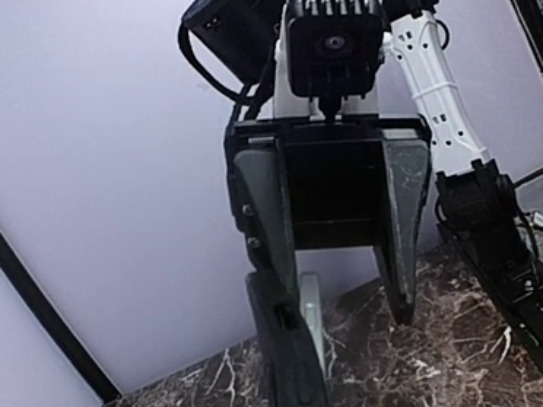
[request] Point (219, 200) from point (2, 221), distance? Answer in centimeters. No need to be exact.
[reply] 44 centimeters
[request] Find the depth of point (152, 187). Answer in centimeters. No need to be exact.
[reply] 84 centimeters
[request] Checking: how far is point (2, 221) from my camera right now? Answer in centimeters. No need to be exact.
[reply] 88 centimeters
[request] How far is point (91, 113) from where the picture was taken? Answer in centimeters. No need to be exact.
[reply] 81 centimeters
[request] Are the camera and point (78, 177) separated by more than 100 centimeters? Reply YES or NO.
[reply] NO
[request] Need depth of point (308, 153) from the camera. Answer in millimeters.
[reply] 228 millimeters
